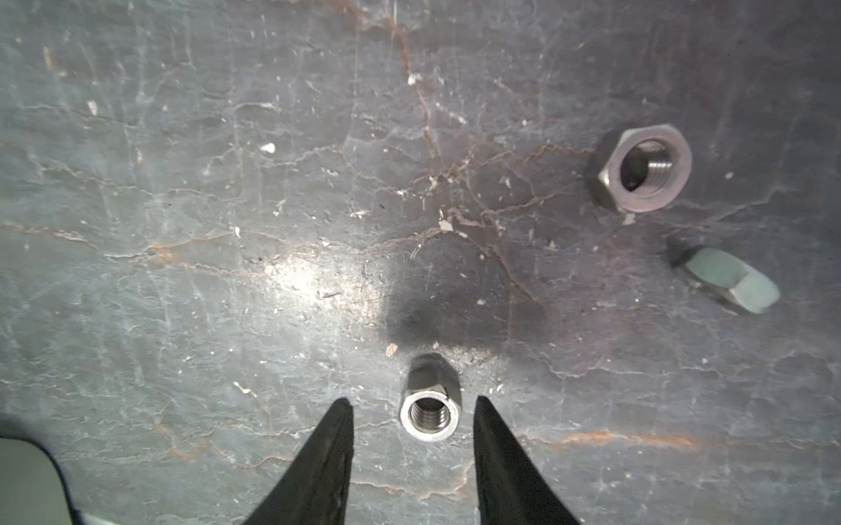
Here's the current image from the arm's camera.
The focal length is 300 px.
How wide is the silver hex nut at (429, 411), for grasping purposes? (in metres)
0.024
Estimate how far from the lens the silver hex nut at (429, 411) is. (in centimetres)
12.2
